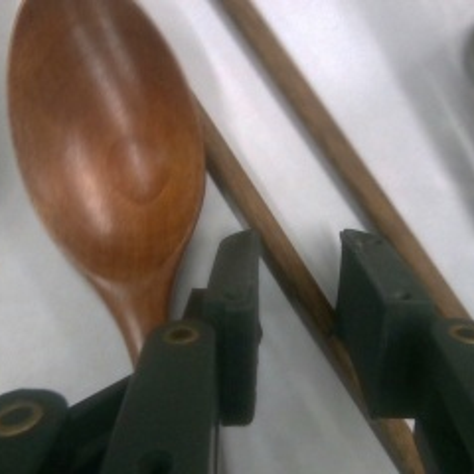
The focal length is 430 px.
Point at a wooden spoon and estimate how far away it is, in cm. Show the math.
Location: (103, 121)
Opposite edges: (29, 191), (202, 157)
Size in pixels = sqrt((202 - 29)^2 + (191 - 157)^2) = 176 px
Physical size ≈ 3.8 cm
Distance = focal length * physical size / size in pixels = 430 * 3.8 / 176 = 9.3 cm
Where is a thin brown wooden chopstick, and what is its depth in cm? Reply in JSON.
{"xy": [285, 74], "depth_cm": 10.9}
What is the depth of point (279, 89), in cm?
11.1
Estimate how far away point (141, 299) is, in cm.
9.6
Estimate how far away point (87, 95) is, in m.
0.09
